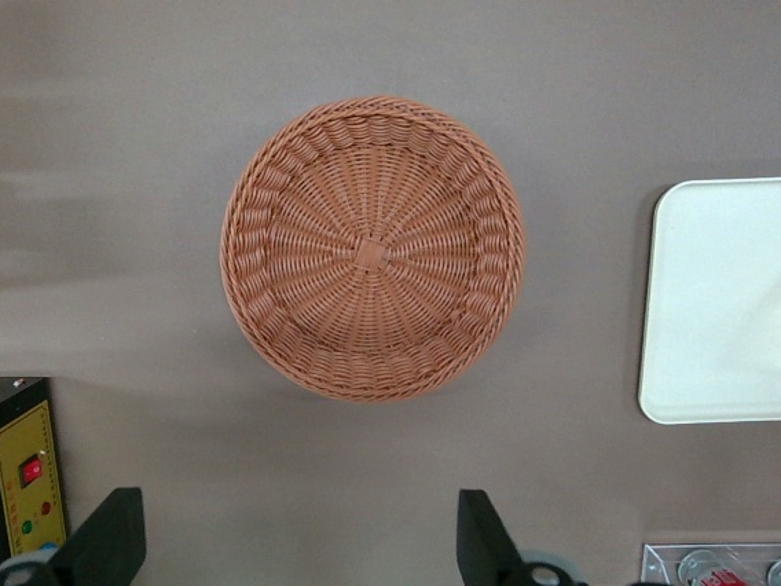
Which way should I jog the tool to line it up with the round reddish-brown basket at (373, 233), left or right?
right

Along the viewing direction, how far away is the round reddish-brown basket at (373, 233), in cm?
55.1

Where is the round reddish-brown basket at (373, 233) vertically relative to where my hand is pointing, in the wrist camera image, in cm?
up: 8.2

